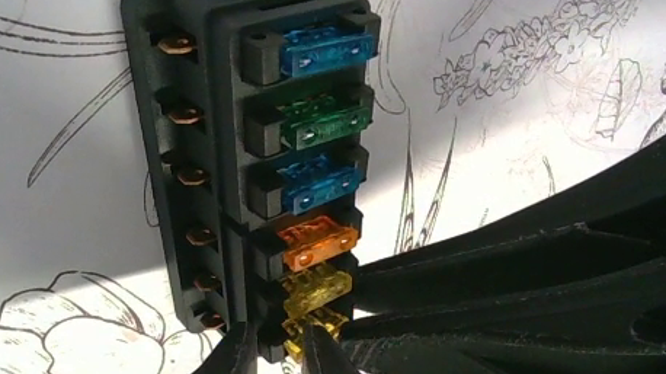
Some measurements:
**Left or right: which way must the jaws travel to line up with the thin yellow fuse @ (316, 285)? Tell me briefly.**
That's right.

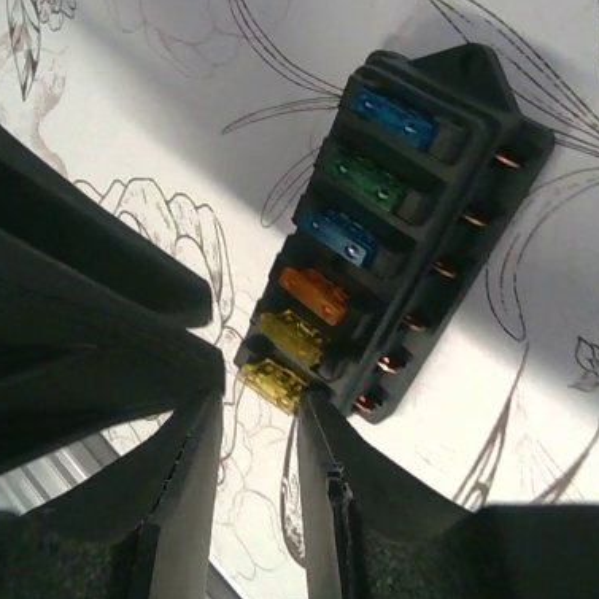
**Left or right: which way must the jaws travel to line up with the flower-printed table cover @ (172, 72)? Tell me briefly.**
That's left.

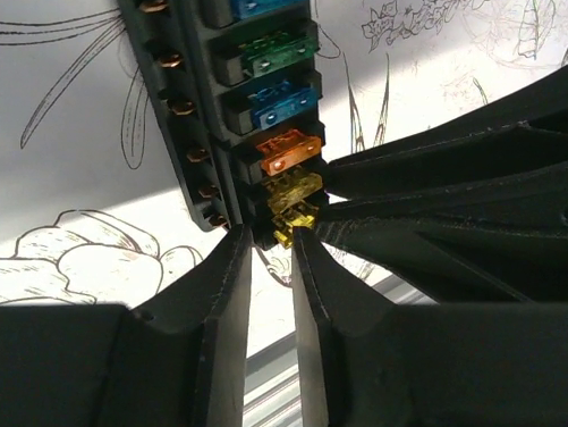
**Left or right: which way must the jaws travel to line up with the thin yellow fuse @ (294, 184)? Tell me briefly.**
That's right.

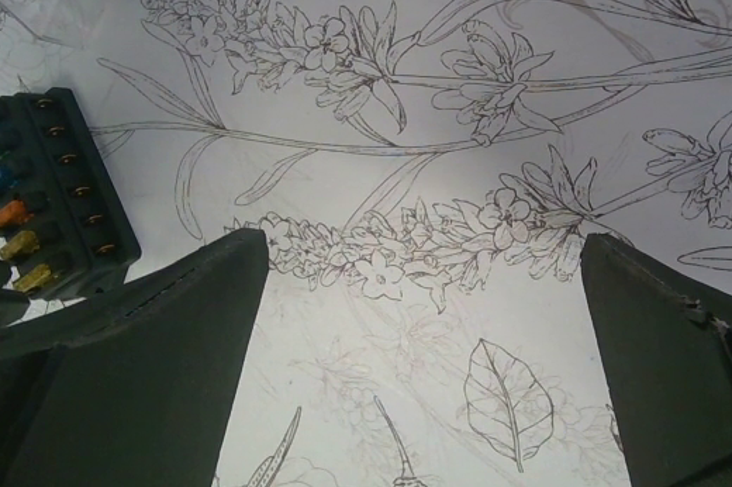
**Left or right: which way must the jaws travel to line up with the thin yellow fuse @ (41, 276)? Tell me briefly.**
That's left.

